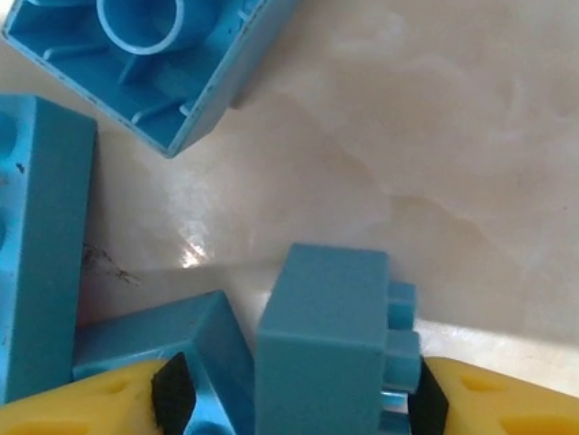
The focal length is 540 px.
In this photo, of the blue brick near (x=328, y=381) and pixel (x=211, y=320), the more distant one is pixel (x=211, y=320).
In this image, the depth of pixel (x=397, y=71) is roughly 9.1 centimeters.
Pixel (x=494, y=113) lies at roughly 9.1 centimeters from the camera.
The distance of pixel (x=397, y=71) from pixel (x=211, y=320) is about 5.9 centimeters.
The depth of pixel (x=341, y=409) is 7.7 centimeters.
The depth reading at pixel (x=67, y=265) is 9.8 centimeters.
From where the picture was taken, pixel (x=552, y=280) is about 10.0 centimeters away.
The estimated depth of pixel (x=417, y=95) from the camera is 9.2 centimeters.
